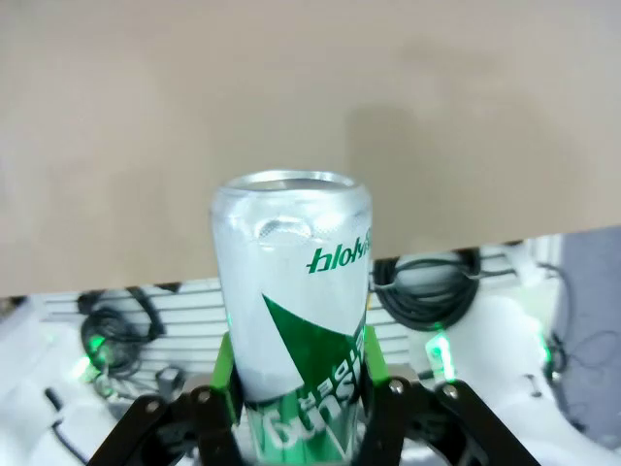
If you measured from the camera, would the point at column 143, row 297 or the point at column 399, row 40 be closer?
The point at column 399, row 40, it seems.
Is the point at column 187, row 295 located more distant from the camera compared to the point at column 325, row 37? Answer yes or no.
yes
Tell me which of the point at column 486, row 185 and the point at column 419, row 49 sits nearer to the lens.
Closer: the point at column 419, row 49
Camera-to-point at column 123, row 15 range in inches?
Approximately 9.8 inches.
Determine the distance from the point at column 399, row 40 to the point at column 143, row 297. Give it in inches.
I'd say 21.8 inches.
